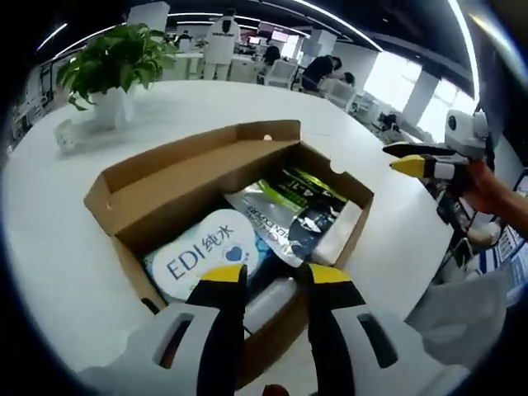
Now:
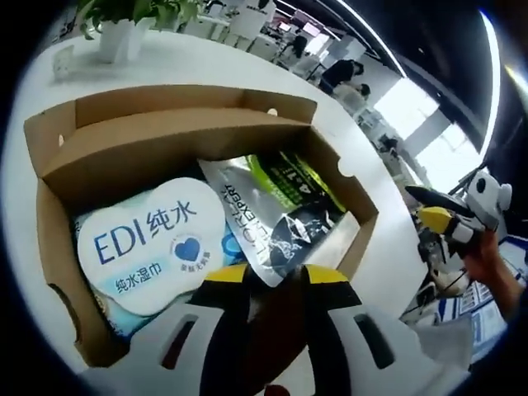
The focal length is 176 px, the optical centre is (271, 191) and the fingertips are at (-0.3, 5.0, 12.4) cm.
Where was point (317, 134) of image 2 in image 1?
[306, 146]
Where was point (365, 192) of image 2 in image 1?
[358, 182]
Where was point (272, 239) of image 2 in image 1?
[290, 236]
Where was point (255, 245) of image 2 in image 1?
[279, 242]
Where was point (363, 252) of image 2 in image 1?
[362, 229]
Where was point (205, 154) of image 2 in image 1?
[226, 189]
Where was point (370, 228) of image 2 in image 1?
[368, 209]
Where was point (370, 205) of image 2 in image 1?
[365, 190]
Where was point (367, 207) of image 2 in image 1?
[363, 193]
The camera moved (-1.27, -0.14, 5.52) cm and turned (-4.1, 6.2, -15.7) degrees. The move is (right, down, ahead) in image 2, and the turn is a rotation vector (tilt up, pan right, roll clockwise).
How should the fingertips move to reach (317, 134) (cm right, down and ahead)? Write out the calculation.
In image 1: (306, 146)
Lens distortion: too large to triangulate
Estimated depth ≈ 22.0 cm
Right of the camera ≈ 6.1 cm
Down from the camera ≈ -7.6 cm
From the fingertips = (right, down, depth) - fingertips = (6.1, -7.6, 22.0) - (-0.3, 5.0, 12.4) = (6.4, -12.6, 9.6) cm
Between the fingers? no
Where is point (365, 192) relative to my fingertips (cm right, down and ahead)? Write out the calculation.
In image 1: (358, 182)
Lens distortion: small
Without the rotation = (358, 182) rotated by (4.1, -6.2, 15.7) degrees = (337, 191)
Shift in x = 337 - 365 = -28 px
Pixels from centre = 337 - 271 = 66 px
Depth = (focal length * move right - pixels from centre * move ahead) / shift = (176 * (-1.27) - 66 * 5.52) / (-28) = (-223.52 - 364.32) / (-28) = -587.84 / (-28) = 21.0 cm
Right of the camera ≈ 12.4 cm
Down from the camera ≈ 0.2 cm
From the fingertips = (right, down, depth) - fingertips = (12.4, 0.2, 21.0) - (-0.3, 5.0, 12.4) = (12.7, -4.8, 8.6) cm
Between the fingers? no
